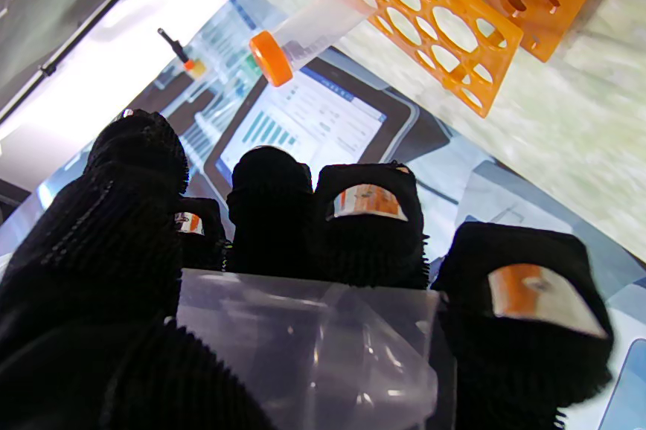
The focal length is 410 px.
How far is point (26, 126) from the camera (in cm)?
145.5
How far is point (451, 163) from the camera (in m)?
0.644
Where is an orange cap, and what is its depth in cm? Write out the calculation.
Position in the image: (266, 49)
Edge pixels: (257, 35), (285, 82)
Span in the image = sqrt((285 - 257)^2 + (82 - 35)^2) = 55 px
Real span: about 3.3 cm
Distance from the camera = focal length * real span / span in the image = 410 * 3.3 / 55 = 24.6 cm
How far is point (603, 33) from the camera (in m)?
0.197
